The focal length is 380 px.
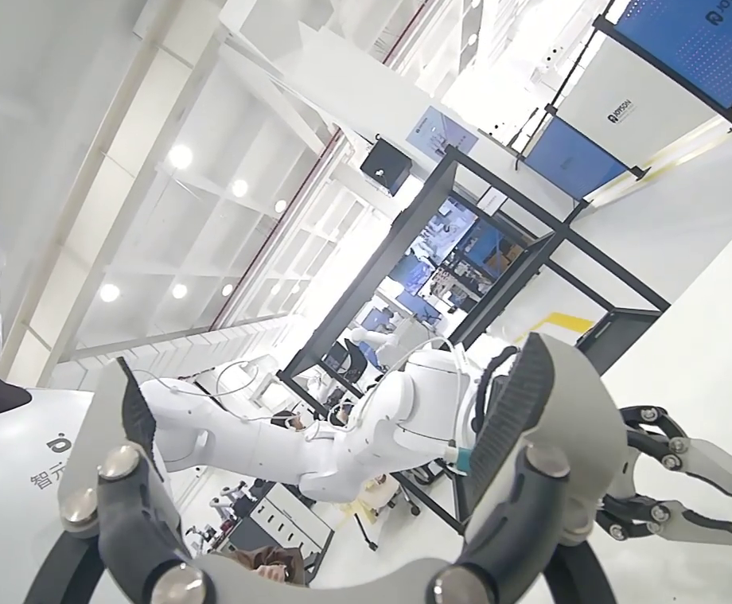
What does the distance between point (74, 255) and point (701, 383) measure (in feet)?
12.571

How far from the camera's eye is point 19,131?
8.179 feet

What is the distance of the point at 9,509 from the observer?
0.864ft

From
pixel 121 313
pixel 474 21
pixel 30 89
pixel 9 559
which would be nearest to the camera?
pixel 9 559

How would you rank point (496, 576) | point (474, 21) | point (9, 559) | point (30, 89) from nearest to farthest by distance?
point (496, 576), point (9, 559), point (30, 89), point (474, 21)

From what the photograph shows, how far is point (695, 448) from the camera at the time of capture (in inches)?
9.09

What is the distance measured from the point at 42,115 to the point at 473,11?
4.852m

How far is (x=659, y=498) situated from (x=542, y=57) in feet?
17.201

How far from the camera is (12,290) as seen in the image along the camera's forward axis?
9.793 ft

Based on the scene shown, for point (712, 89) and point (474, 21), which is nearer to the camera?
point (712, 89)

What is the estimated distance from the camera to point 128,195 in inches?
114.78

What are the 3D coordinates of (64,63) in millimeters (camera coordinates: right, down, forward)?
(-2176, -1729, 2528)

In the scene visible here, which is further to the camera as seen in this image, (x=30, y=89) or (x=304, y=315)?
(x=304, y=315)

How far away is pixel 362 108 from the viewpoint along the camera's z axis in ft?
10.871

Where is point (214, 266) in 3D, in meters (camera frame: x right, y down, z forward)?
(-1.951, -0.407, 4.732)

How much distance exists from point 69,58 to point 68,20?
25.3 cm

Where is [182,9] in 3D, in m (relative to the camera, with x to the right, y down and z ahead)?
(-1.404, -2.230, 2.782)

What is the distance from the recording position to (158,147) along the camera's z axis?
293.1 cm

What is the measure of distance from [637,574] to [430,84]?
17.918 ft

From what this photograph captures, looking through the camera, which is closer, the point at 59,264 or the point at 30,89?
the point at 30,89

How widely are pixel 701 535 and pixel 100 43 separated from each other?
153.09 inches

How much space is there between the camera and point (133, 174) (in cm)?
289.4

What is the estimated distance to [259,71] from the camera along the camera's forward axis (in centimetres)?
352.7
